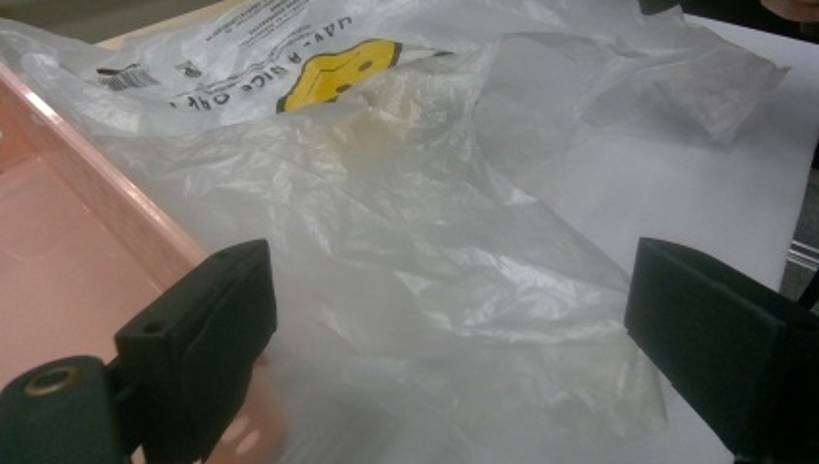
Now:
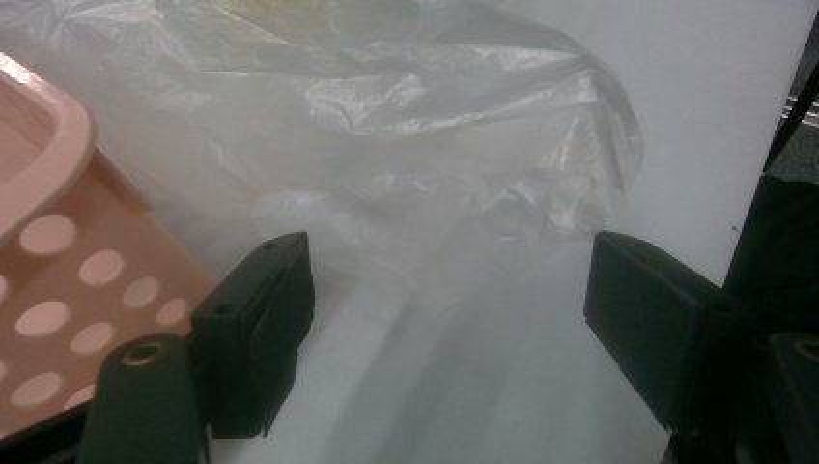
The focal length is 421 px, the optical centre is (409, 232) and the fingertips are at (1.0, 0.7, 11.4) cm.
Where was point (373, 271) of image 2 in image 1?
[422, 414]
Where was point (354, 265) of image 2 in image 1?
[406, 408]
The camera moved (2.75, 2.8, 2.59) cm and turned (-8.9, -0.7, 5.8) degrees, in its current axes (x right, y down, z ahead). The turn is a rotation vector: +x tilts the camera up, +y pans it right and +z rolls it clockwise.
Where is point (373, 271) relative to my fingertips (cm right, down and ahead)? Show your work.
In image 1: (422, 414)
Lens distortion: small
Without the rotation = (422, 414) rotated by (8.9, 0.7, -5.8) degrees = (441, 339)
Disparity in x = 441 − 373 = 68 px
Pixels from centre = 441 − 409 = 32 px
Depth = (focal length × move right − pixels from centre × move ahead) / disparity = (421 × 2.75 − 32 × 2.59) / 68 = (1157.75 − 82.88) / 68 = 1074.87 / 68 = 15.8 cm
Right of the camera = (x − centre x) × depth / focal length = (373 − 409) × 15.8 / 421 = -1.4 cm
Down from the camera = (y − centre y) × depth / focal length = (271 − 232) × 15.8 / 421 = 1.5 cm
Offset = (right, down, depth) − fingertips = (-1.4, 1.5, 15.8) − (1.0, 0.7, 11.4) = (-2.4, 0.8, 4.4) cm
Between the fingers? no
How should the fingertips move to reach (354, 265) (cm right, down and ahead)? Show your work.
In image 1: (406, 408)
Lens distortion: small
Without the rotation = (406, 408) rotated by (8.9, 0.7, -5.8) degrees = (425, 335)
Disparity in x = 425 − 354 = 71 px
Pixels from centre = 425 − 409 = 16 px
Depth = (focal length × move right − pixels from centre × move ahead) / disparity = (421 × 2.75 − 16 × 2.59) / 71 = (1157.75 − 41.44) / 71 = 1116.31 / 71 = 15.7 cm
Right of the camera = (x − centre x) × depth / focal length = (354 − 409) × 15.7 / 421 = -2.1 cm
Down from the camera = (y − centre y) × depth / focal length = (265 − 232) × 15.7 / 421 = 1.2 cm
Offset = (right, down, depth) − fingertips = (-2.1, 1.2, 15.7) − (1.0, 0.7, 11.4) = (-3.1, 0.5, 4.3) cm
Between the fingers? no
